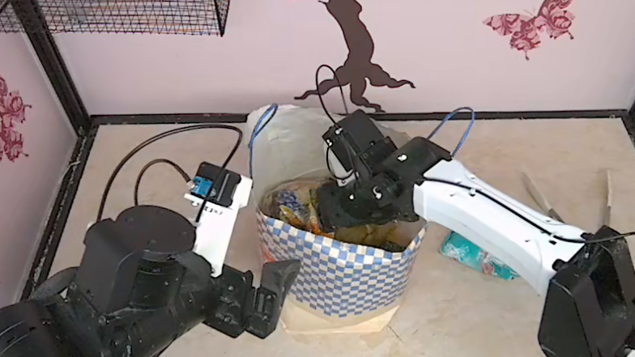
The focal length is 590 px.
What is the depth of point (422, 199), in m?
0.64
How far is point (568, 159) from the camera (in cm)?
116.4
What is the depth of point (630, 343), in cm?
58.5
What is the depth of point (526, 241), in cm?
56.6
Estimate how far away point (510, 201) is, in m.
0.60
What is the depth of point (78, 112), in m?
1.23
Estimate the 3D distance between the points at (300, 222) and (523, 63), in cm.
60.6
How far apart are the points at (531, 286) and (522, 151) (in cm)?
64.8
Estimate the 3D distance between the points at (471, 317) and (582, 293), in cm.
45.0
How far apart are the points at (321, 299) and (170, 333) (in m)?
0.40
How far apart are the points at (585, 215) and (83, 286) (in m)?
0.91
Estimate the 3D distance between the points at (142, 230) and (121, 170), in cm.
5.1
